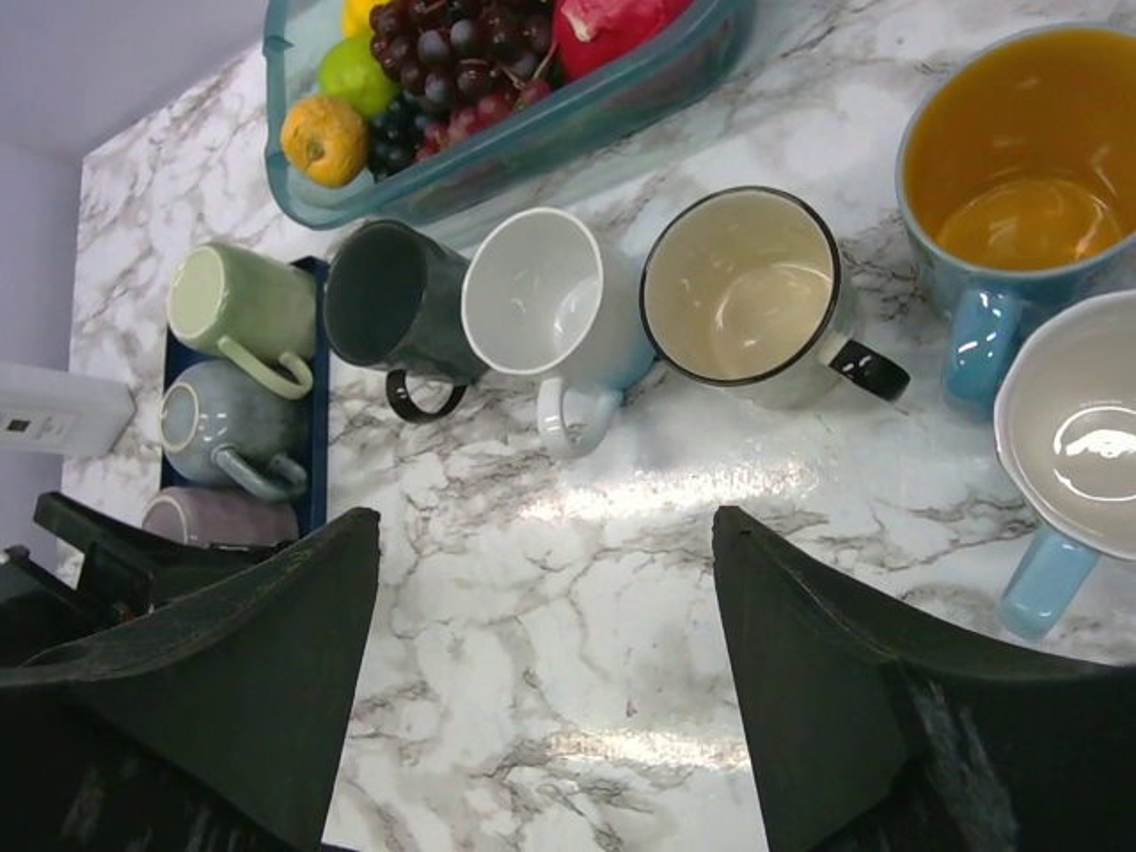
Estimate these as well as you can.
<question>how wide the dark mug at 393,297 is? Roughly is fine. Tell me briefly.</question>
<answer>Something like 5 in.</answer>
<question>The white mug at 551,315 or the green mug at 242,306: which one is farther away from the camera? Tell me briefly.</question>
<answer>Looks like the green mug.</answer>
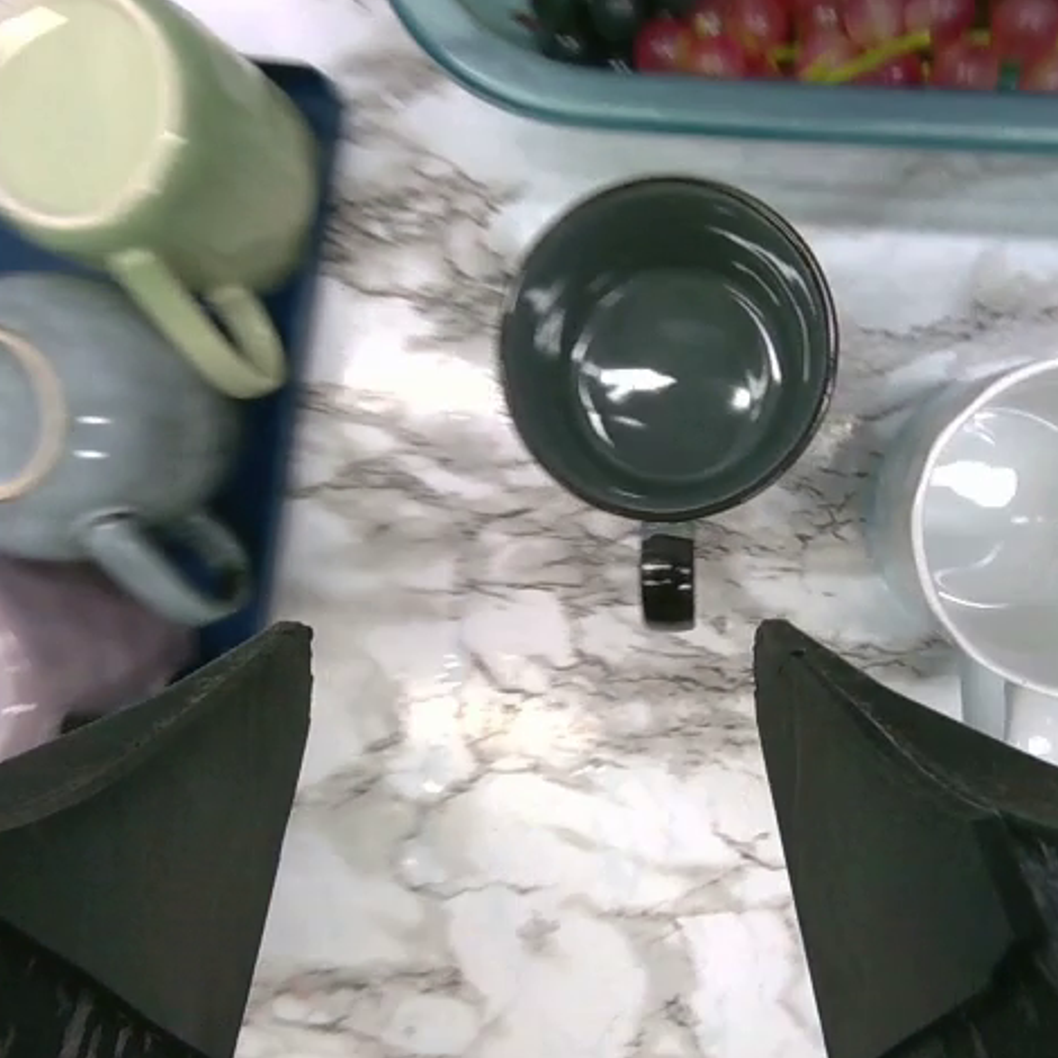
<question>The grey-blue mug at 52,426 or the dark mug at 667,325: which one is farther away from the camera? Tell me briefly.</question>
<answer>Looks like the dark mug.</answer>
